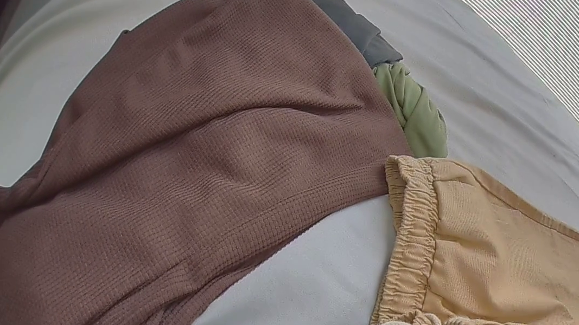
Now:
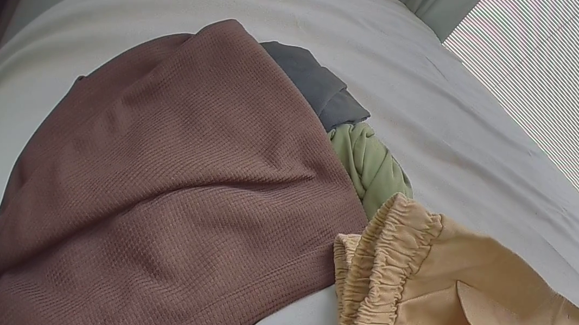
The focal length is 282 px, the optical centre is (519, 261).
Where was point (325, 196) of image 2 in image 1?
[375, 122]
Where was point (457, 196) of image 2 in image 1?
[482, 134]
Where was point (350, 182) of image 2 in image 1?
[393, 113]
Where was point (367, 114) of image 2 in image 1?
[400, 56]
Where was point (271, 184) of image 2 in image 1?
[328, 110]
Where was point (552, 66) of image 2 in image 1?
[568, 16]
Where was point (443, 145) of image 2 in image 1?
[467, 89]
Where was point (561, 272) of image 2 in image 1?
[578, 211]
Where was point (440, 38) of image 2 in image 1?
out of view
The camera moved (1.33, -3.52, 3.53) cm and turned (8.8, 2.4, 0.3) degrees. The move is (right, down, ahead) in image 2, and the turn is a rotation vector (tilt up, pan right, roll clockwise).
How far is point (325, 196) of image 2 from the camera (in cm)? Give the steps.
Match in image 1: (375, 122)
Lens distortion: too large to triangulate
Estimated depth: about 18.1 cm
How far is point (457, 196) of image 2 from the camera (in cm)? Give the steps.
Match in image 1: (482, 134)
Lens distortion: too large to triangulate
Estimated depth: about 39.0 cm
